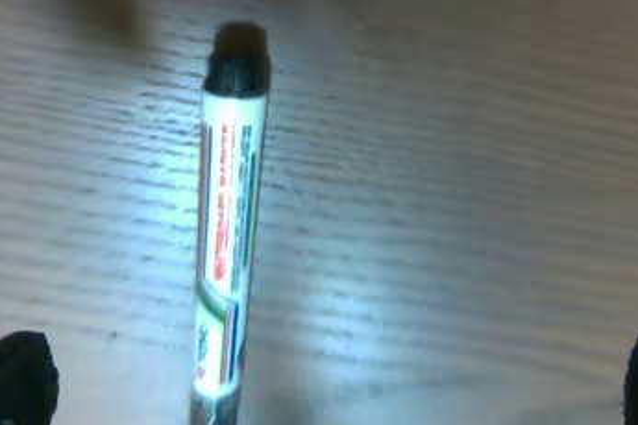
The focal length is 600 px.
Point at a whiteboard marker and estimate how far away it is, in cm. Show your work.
Pixel: (232, 128)
Edges: (197, 250), (253, 256)
Span in the image = √((253 - 197)² + (256 - 250)²) = 56 px
Real span ≈ 1.4 cm
Depth = focal length · real span / span in the image = 600 · 1.4 / 56 = 15.0 cm
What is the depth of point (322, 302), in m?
0.182
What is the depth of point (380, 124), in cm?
16.1
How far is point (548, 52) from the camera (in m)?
0.157
